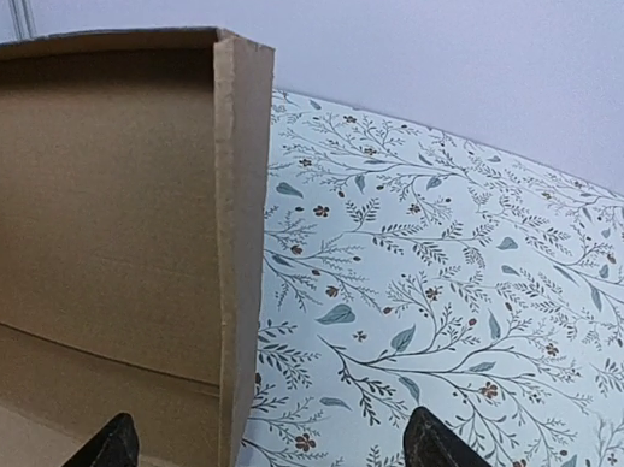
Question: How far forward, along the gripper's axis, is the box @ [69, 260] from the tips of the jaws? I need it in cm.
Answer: 12.5

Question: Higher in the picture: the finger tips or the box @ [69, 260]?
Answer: the box @ [69, 260]

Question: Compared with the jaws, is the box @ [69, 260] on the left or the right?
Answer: left

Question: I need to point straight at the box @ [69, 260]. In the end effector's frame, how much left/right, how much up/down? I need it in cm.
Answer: 11.2 to the left, 2.3 down

